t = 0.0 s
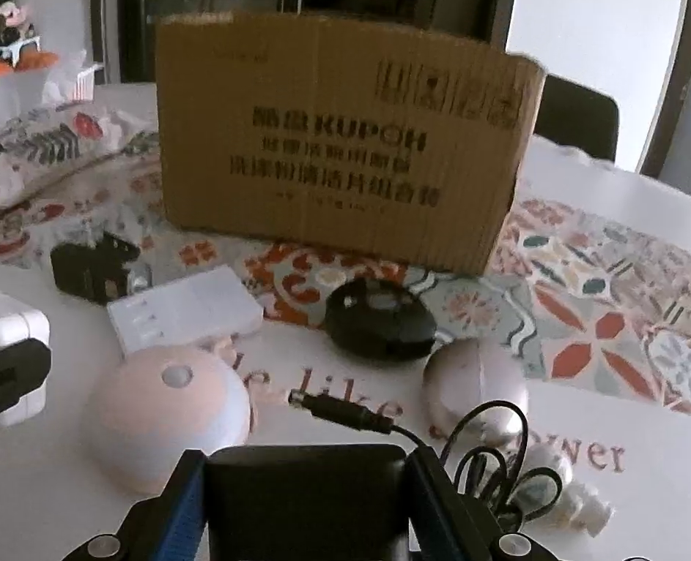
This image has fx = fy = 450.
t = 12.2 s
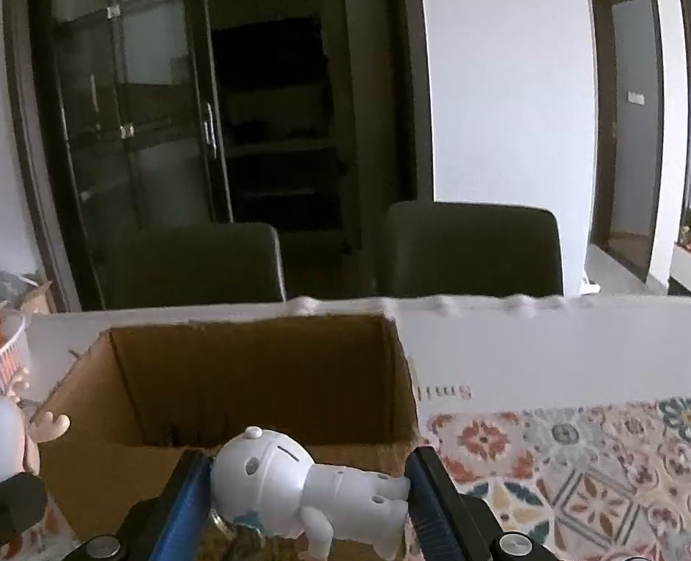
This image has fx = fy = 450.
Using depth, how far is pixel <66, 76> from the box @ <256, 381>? I get 177.1 cm.
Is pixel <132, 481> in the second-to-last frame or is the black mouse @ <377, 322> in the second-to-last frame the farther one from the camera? The more distant is the black mouse @ <377, 322> in the second-to-last frame.
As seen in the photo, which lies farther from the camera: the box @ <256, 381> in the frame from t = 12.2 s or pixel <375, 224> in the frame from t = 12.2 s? The farther one is pixel <375, 224> in the frame from t = 12.2 s.
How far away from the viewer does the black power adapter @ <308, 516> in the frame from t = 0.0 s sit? The depth is 9.3 cm.
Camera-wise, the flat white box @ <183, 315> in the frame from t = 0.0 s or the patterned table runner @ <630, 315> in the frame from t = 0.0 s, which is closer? The flat white box is in front.
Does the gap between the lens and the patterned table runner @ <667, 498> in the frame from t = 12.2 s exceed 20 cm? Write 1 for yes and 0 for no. 1
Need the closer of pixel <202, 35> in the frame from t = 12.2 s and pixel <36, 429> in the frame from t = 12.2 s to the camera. Pixel <36, 429> in the frame from t = 12.2 s is closer to the camera.
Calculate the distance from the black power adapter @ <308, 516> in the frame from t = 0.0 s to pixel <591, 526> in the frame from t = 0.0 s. About 13.6 cm.
